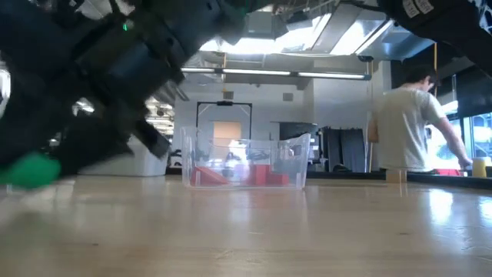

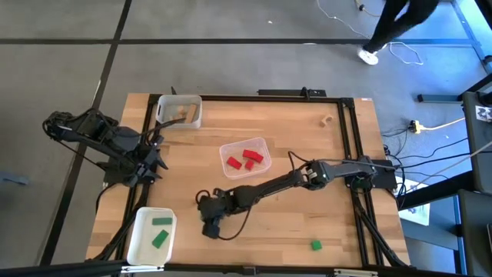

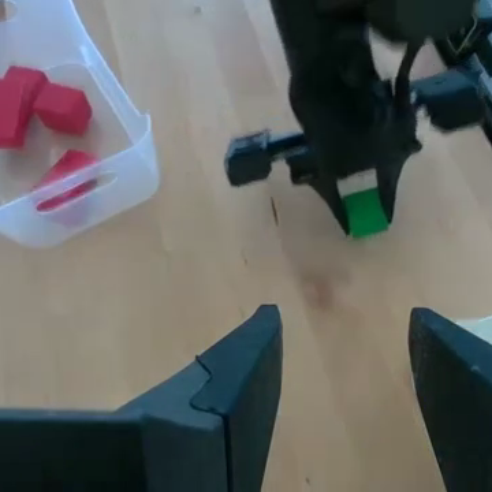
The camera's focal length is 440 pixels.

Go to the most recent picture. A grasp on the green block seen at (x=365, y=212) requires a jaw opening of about 2.9cm.
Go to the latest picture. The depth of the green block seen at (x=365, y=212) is 36.3cm.
